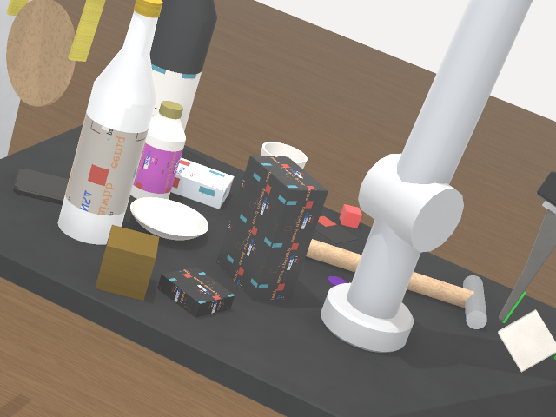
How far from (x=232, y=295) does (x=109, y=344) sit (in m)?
1.503

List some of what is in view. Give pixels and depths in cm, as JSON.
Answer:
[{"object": "bowl", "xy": [168, 218], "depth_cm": 160.1}, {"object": "box", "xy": [201, 183], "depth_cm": 167.7}]

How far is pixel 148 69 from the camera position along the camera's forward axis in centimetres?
142.0

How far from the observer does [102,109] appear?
141.5cm

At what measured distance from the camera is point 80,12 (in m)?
5.201

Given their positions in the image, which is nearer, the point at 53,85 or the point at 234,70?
the point at 53,85

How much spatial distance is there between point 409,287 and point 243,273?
256mm

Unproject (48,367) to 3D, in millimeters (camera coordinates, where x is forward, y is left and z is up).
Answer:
(2709, 507, -350)

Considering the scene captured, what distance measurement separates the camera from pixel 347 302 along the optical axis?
57.56 inches

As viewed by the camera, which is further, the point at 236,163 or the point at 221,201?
the point at 236,163

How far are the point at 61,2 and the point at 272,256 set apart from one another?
4024mm

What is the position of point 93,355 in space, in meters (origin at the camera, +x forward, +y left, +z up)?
(2.806, 0.422, -0.337)

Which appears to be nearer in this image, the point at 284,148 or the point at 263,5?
the point at 284,148

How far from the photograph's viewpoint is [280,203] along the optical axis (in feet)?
4.689

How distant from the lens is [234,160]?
13.733 ft

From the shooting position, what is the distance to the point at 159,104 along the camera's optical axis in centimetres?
168.1

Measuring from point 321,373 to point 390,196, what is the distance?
21.4 centimetres

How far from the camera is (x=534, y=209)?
4.660 metres
